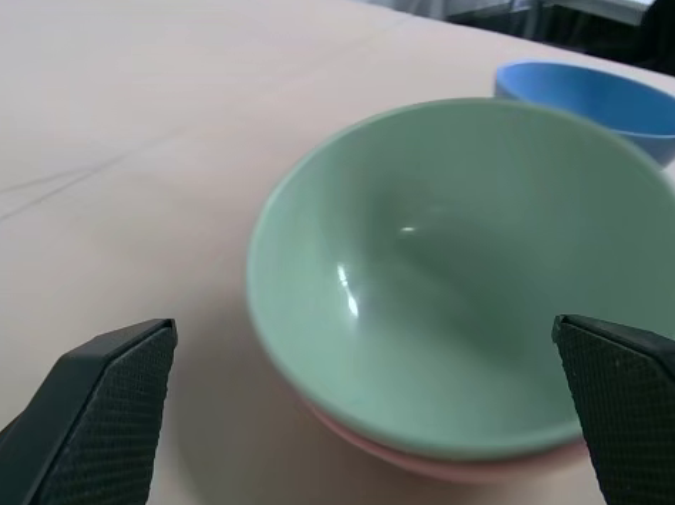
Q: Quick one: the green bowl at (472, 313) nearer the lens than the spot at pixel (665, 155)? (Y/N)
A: Y
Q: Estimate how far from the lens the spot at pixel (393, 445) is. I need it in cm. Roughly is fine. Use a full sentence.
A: The spot at pixel (393, 445) has a depth from the camera of 15 centimetres.
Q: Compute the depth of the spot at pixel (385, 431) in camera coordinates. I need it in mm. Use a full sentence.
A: The z-distance from the camera to the spot at pixel (385, 431) is 151 millimetres.
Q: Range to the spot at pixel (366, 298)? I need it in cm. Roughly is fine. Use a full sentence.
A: The distance from the camera to the spot at pixel (366, 298) is 23 centimetres.
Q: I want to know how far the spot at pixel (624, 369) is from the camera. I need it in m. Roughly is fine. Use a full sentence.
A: Seen from the camera, the spot at pixel (624, 369) lies at a depth of 0.08 metres.
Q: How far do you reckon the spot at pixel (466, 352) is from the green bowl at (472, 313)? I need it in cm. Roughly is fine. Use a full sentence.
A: The real-world distance between the spot at pixel (466, 352) and the green bowl at (472, 313) is approximately 2 centimetres.
